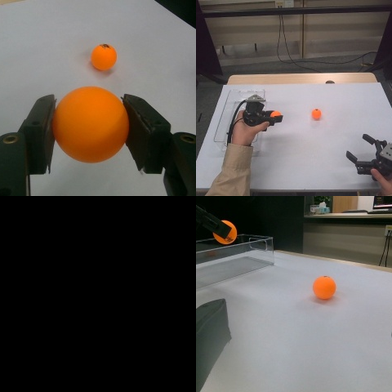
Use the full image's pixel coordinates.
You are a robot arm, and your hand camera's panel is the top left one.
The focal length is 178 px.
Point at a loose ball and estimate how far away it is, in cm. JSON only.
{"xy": [103, 56], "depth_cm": 26.1}
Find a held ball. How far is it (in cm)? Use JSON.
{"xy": [91, 122], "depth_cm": 6.9}
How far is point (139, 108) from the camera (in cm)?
7.7
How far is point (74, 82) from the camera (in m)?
0.263
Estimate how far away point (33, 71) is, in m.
0.255
